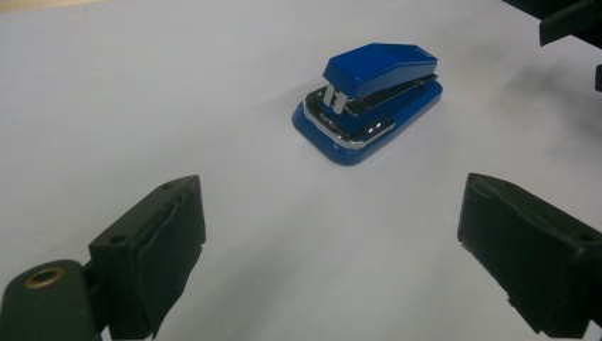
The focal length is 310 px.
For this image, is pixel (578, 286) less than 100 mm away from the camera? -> yes
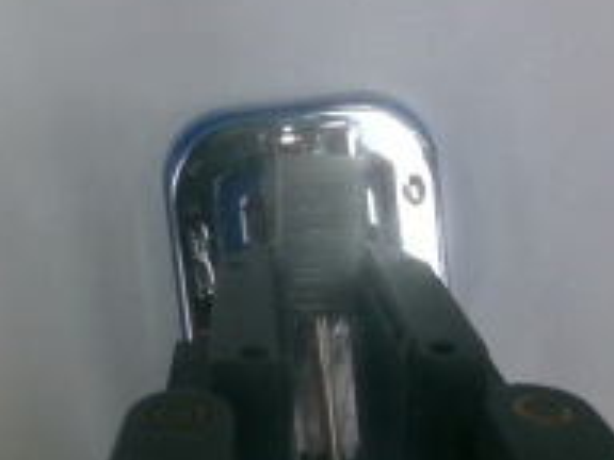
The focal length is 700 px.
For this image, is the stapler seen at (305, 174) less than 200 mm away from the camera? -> yes
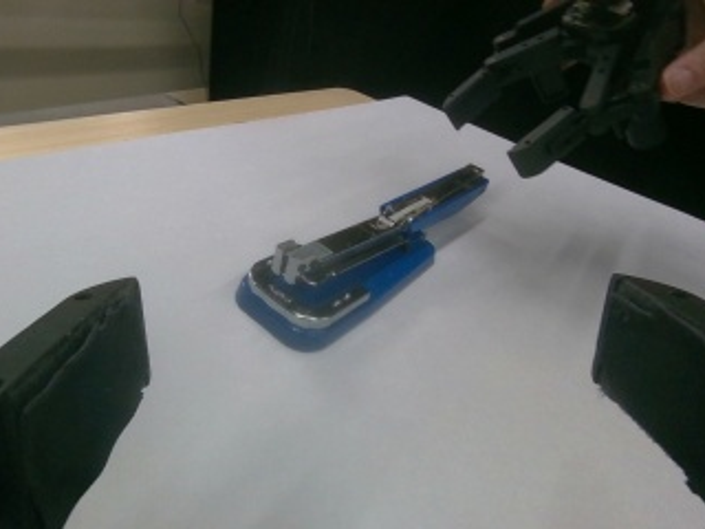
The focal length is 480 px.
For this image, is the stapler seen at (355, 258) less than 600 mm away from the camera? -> yes
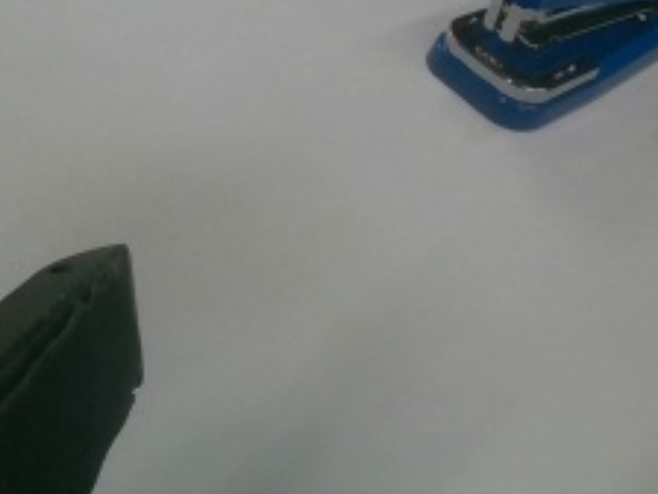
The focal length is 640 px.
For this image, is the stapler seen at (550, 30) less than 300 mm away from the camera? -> yes
